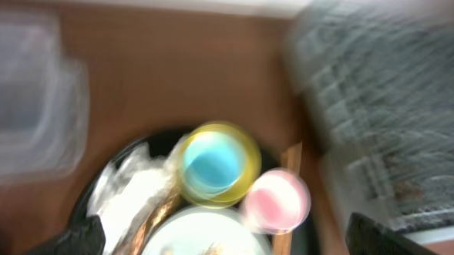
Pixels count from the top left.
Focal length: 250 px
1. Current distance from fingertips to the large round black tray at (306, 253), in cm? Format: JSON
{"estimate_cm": 34.9}
